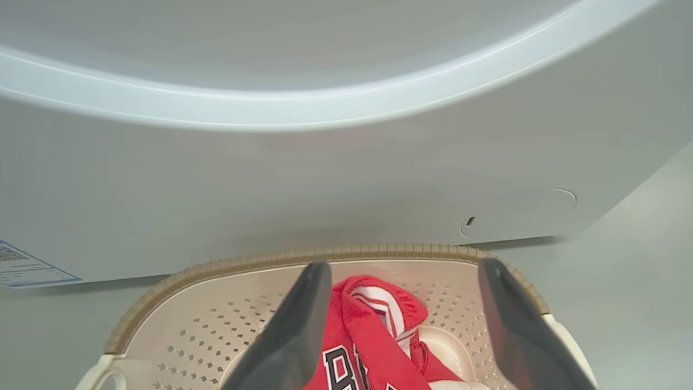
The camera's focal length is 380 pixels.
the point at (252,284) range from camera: 0.25 m.
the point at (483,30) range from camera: 0.15 m.
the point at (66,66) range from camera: 0.16 m.
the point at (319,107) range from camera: 0.17 m.
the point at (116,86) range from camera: 0.16 m.
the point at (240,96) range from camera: 0.17 m.
